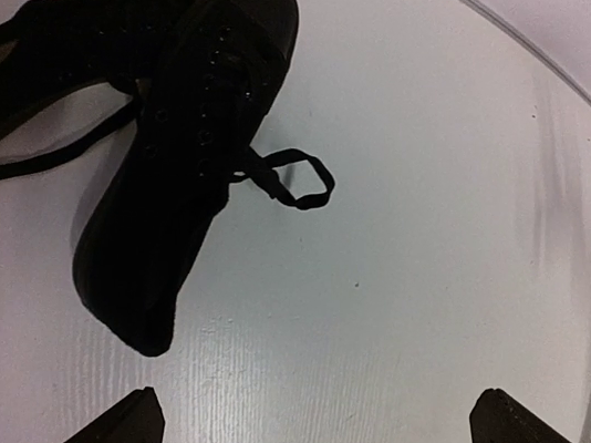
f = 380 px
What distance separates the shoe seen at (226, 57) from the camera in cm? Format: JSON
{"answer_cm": 22}

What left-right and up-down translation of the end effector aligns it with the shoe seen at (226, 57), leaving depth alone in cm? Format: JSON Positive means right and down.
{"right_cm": -6, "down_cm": -9}

